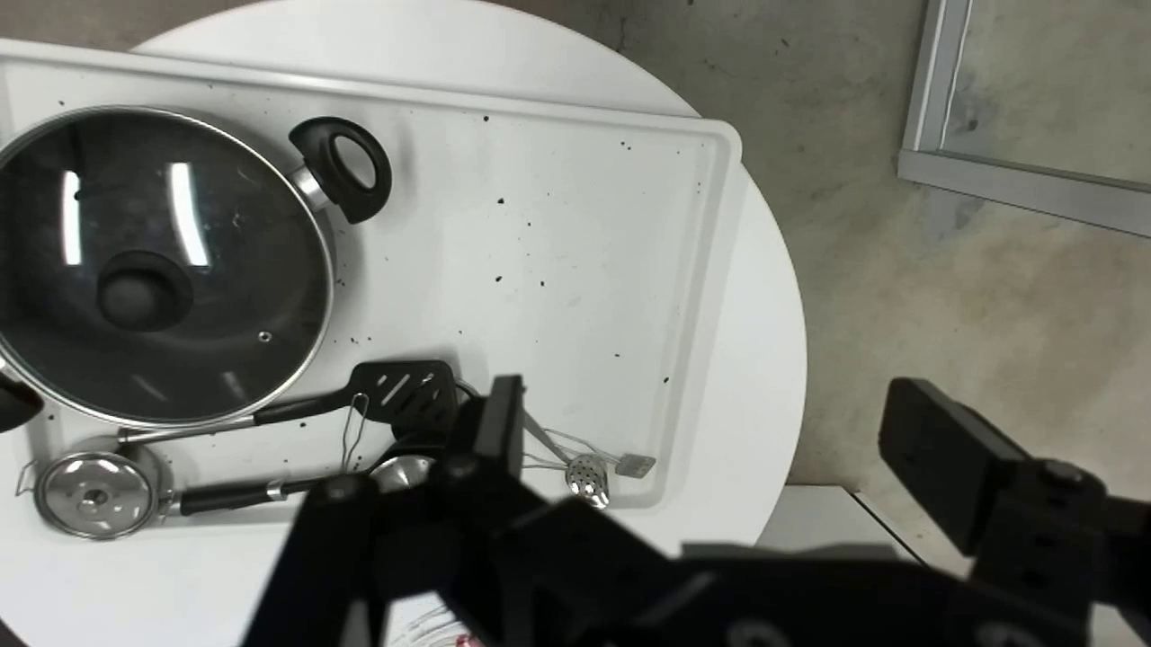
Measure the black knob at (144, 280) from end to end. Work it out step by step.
Actual size ≈ 6.7 cm
Opposite edges: (144, 252), (144, 331)
Apparent size = 331 − 252 = 79 px
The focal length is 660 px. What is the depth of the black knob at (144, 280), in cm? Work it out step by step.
Distance from the camera = focal length × actual size ÷ apparent size = 660 × 6.7 ÷ 79 = 56.0 cm
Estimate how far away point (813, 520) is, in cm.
151.2
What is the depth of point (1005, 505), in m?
0.10
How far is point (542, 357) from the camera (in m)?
0.67
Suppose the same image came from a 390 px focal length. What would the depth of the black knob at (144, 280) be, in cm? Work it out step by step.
Distance from the camera = focal length × actual size ÷ apparent size = 390 × 6.7 ÷ 79 = 33.1 cm
